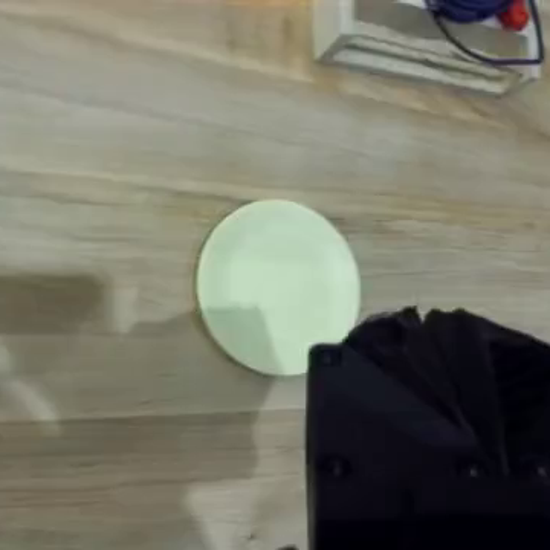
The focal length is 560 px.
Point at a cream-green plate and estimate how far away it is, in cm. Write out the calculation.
Position in the image: (277, 266)
Edge pixels: (215, 338), (337, 231)
Apparent size = √((337 - 215)² + (338 - 231)²) = 162 px
True size ≈ 11.1 cm
Depth = focal length · true size / apparent size = 560 · 11.1 / 162 = 38.4 cm
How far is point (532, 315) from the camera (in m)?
0.47
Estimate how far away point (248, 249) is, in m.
0.36
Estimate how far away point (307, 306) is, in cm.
37.3
